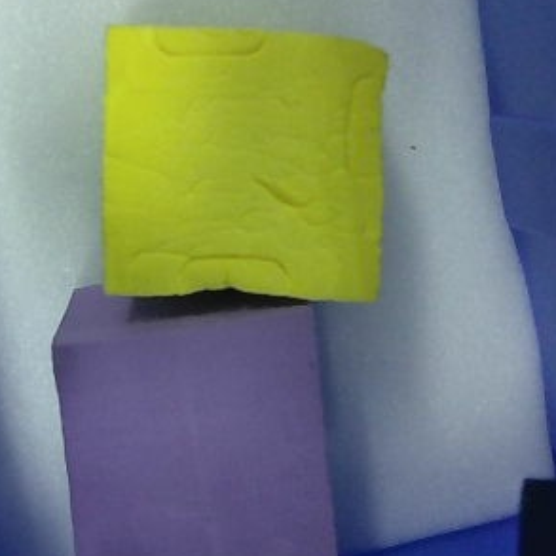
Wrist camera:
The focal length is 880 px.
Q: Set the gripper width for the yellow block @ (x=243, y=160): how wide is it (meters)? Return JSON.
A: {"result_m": 0.060}
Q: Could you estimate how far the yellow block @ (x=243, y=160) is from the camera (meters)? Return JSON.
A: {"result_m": 0.186}
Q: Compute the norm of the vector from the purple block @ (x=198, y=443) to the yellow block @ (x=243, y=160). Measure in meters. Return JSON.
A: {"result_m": 0.062}
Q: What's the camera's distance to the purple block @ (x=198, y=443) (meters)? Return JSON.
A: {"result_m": 0.191}
